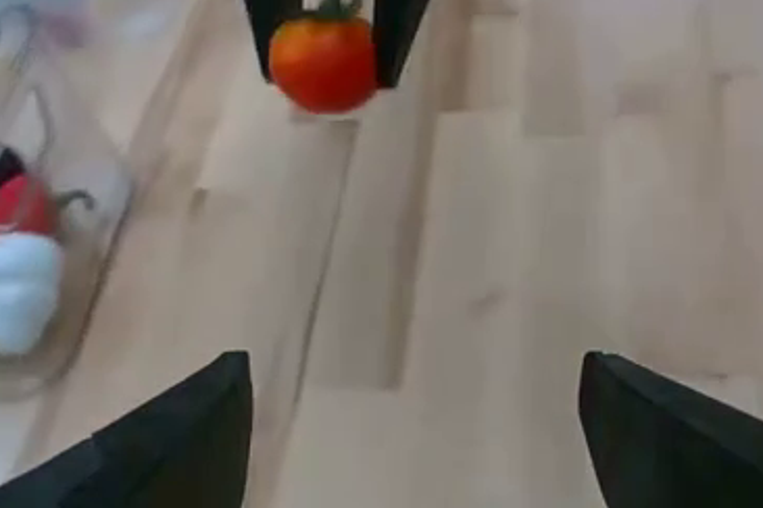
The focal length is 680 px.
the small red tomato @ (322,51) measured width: 3.0 cm.
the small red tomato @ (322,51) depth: 18.1 cm.
